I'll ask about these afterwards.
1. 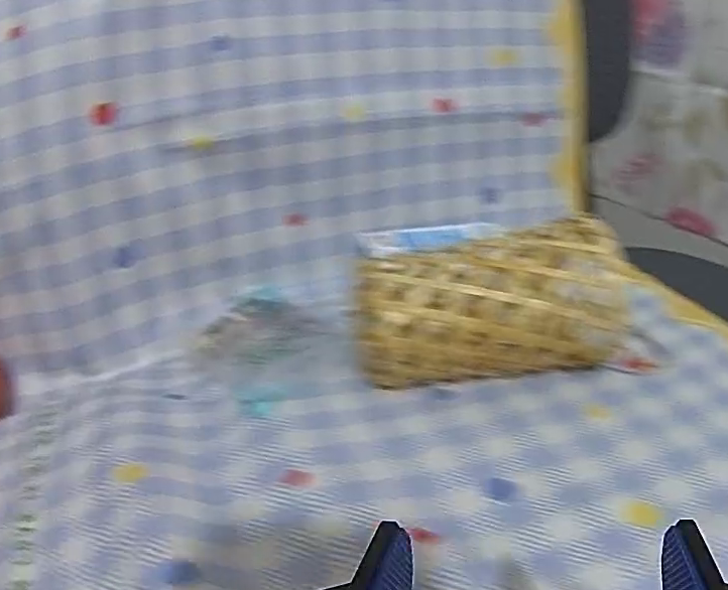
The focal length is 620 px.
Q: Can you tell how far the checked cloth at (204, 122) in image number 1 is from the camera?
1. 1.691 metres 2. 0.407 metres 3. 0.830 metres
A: 2.
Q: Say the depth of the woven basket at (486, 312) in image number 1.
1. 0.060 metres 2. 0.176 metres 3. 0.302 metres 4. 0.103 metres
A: 3.
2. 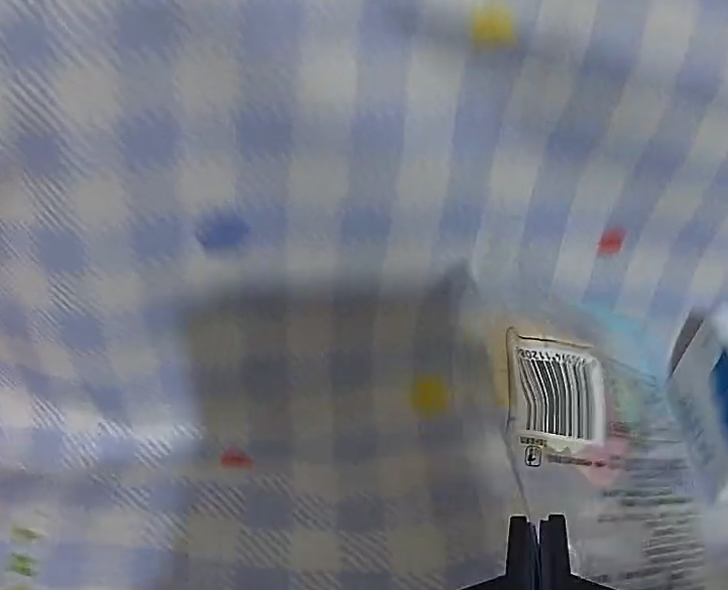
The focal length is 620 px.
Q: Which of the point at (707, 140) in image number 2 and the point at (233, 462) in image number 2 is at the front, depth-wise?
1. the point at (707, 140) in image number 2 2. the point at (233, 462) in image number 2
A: 1.
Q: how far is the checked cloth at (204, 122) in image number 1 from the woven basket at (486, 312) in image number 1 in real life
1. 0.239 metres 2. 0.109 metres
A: 1.
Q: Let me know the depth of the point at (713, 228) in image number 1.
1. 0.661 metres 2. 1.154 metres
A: 1.
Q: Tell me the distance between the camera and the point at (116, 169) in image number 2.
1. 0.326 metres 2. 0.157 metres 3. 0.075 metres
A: 2.
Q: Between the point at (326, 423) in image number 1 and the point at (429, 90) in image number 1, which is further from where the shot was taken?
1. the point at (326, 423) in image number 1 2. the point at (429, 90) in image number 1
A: 2.
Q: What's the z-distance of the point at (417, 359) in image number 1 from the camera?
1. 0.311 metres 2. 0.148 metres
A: 1.
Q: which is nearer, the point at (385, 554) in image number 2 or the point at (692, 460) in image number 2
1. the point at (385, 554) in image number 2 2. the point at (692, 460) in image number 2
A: 1.
